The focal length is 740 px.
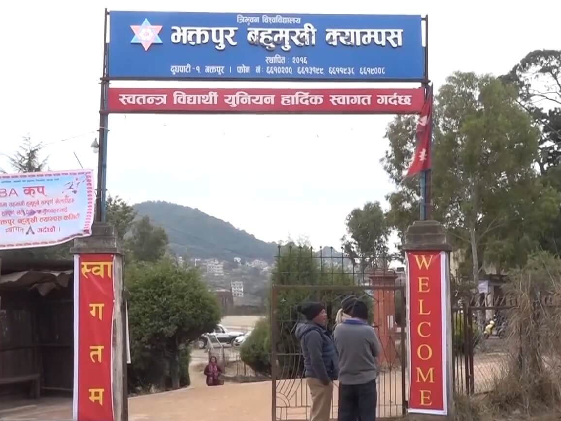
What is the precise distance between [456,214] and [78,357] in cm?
2281

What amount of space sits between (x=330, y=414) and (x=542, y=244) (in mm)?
27388

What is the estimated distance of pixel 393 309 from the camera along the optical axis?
13170 millimetres

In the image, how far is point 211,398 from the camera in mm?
14033

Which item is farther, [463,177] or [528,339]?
[463,177]

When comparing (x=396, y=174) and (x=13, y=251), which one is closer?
(x=13, y=251)

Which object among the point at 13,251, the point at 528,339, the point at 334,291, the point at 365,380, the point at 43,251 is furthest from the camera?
the point at 43,251

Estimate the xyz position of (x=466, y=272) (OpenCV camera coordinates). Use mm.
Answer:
(8106, 2696, 32295)

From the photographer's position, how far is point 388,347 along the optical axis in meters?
14.3

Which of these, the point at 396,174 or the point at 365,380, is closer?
the point at 365,380

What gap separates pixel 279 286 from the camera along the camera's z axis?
9959 mm

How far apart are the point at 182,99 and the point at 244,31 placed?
1320 millimetres

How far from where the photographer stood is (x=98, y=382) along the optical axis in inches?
379

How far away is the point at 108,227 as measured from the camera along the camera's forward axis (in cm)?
1000

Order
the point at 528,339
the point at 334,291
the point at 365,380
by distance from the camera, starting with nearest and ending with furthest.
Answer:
the point at 365,380
the point at 528,339
the point at 334,291

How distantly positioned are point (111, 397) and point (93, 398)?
0.24m

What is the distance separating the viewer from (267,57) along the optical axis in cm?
1059

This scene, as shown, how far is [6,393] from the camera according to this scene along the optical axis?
582 inches

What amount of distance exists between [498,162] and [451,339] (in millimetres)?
19757

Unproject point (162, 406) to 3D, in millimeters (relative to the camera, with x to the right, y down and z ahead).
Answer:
(-2099, 3495, 13034)

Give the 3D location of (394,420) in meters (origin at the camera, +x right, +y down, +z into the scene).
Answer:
(1.54, 2.84, 9.95)

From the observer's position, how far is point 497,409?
9419 mm

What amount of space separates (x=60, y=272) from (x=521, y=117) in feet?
65.6
